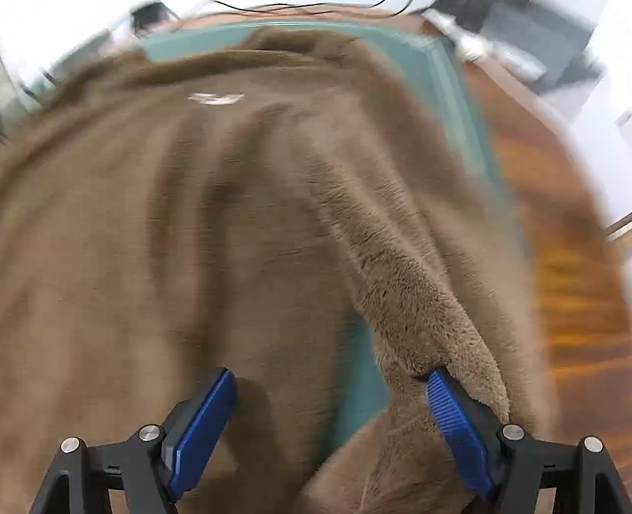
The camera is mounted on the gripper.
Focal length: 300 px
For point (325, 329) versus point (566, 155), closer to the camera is point (325, 329).
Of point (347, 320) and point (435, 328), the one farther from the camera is point (347, 320).
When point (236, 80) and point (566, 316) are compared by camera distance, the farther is point (236, 80).
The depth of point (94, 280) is 15.4 cm.
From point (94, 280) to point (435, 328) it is 19.0 cm.
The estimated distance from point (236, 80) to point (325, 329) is 25.8 cm.
